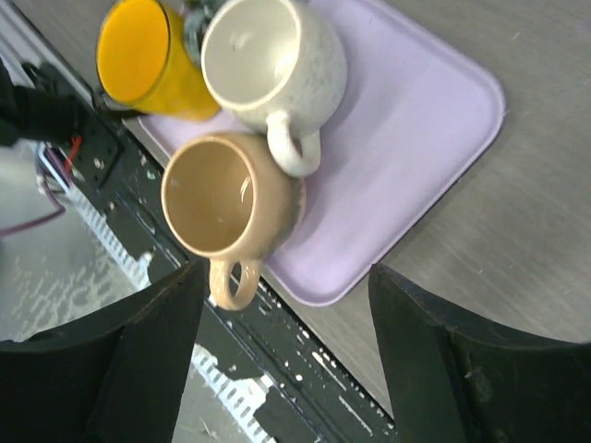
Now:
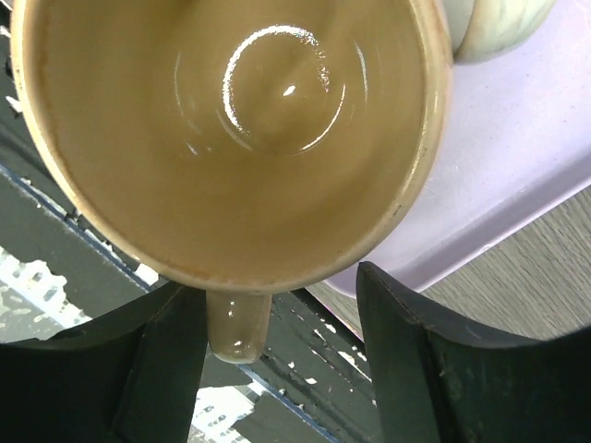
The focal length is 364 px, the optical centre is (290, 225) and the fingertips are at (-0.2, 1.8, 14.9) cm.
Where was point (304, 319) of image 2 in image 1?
[290, 328]
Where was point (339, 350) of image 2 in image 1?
[312, 351]
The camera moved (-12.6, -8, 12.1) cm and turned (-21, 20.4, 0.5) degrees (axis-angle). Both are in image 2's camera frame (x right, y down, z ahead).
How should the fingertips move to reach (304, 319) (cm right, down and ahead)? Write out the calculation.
Same point in image 1: (290, 328)
Lens distortion: small
With the camera's turn undone = (290, 328) rotated by (21, -20.4, -0.5) degrees = (156, 193)
Shift in x = 156 - 304 = -148 px
Pixels from centre = 156 - 290 = -134 px
Depth = (focal length * move right - pixels from centre * move ahead) / shift = (364 * (-12.6) - (-134) * 12.1) / (-148) = (-4586.4 - (-1621.4)) / (-148) = -2965 / (-148) = 20.0 cm
Right of the camera = (x - centre x) * depth / focal length = (304 - 290) * 20.0 / 364 = 0.8 cm
Down from the camera = (y - centre y) * depth / focal length = (319 - 225) * 20.0 / 364 = 5.2 cm
Offset = (right, down, depth) - fingertips = (0.8, 5.2, 20.0) - (-0.2, 1.8, 14.9) = (1.0, 3.4, 5.1) cm
Would closing now pinch that exact spot? no
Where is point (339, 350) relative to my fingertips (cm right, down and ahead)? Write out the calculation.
Same point in image 1: (312, 351)
Lens distortion: small
With the camera's turn undone = (312, 351) rotated by (21, -20.4, -0.5) degrees = (181, 214)
Shift in x = 181 - 339 = -158 px
Pixels from centre = 181 - 290 = -109 px
Depth = (focal length * move right - pixels from centre * move ahead) / shift = (364 * (-12.6) - (-109) * 12.1) / (-158) = (-4586.4 - (-1318.9)) / (-158) = -3267.5 / (-158) = 20.7 cm
Right of the camera = (x - centre x) * depth / focal length = (339 - 290) * 20.7 / 364 = 2.8 cm
Down from the camera = (y - centre y) * depth / focal length = (350 - 225) * 20.7 / 364 = 7.1 cm
Offset = (right, down, depth) - fingertips = (2.8, 7.1, 20.7) - (-0.2, 1.8, 14.9) = (3.0, 5.3, 5.8) cm
Would closing now pinch that exact spot? no
